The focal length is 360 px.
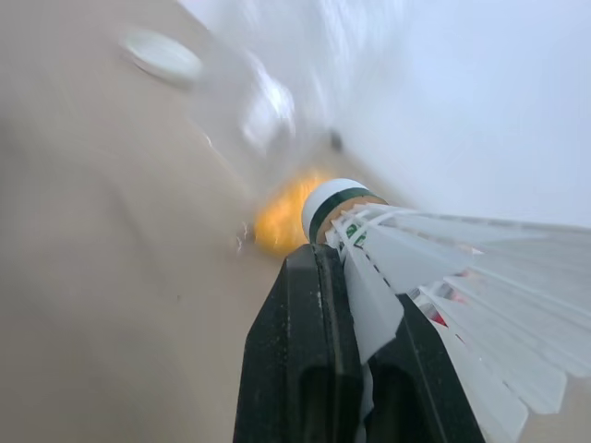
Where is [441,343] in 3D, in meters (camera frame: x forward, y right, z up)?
(0.063, 0.025, -0.022)

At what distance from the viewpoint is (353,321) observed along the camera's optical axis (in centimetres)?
6.6

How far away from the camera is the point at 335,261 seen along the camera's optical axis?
2.98 inches

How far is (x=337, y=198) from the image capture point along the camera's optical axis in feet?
0.364

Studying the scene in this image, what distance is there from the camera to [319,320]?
6.2cm

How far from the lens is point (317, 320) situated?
0.062 m

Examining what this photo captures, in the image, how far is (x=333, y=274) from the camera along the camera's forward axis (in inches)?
2.83

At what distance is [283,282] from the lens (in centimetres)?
7.1

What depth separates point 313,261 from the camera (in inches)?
2.94

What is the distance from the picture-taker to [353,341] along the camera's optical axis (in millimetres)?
62
